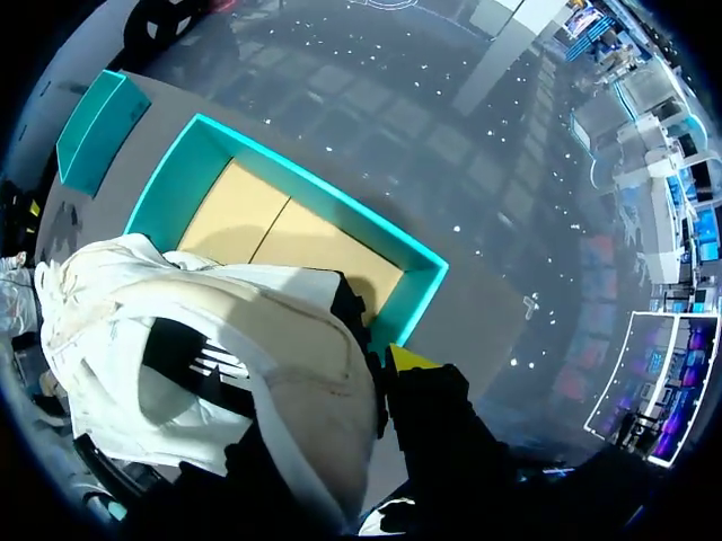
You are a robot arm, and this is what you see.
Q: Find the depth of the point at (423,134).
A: 39.9 cm.
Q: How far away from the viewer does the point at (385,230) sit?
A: 23.7 cm.
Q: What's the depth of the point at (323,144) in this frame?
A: 37.6 cm.
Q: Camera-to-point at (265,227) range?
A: 35.0 cm.
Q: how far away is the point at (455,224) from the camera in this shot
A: 39.5 cm.
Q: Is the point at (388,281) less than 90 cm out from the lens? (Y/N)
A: Y.
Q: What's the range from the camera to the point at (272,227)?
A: 35.1 cm.
